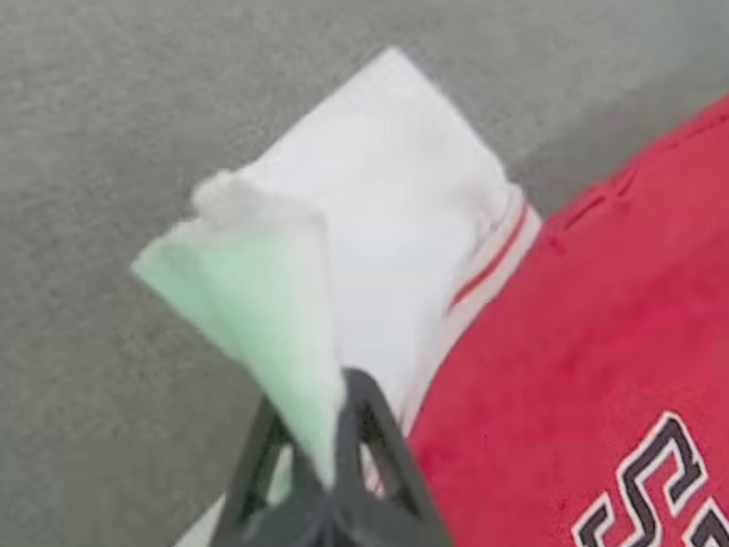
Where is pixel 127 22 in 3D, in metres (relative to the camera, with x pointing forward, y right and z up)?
(0.258, -0.075, 0.079)

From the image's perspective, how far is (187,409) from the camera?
0.205m

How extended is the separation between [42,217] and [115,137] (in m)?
0.035

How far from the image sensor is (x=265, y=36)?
0.280 m

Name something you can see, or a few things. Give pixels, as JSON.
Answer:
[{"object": "garment", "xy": [706, 325]}]

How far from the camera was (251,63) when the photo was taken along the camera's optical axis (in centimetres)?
27.1

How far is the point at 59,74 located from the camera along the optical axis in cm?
23.8

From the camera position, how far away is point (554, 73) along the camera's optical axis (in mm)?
341

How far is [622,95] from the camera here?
355 mm

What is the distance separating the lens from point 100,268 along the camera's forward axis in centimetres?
21.3

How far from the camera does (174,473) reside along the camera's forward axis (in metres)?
0.197

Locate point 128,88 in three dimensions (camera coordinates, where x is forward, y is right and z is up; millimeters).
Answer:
(245, -71, 56)
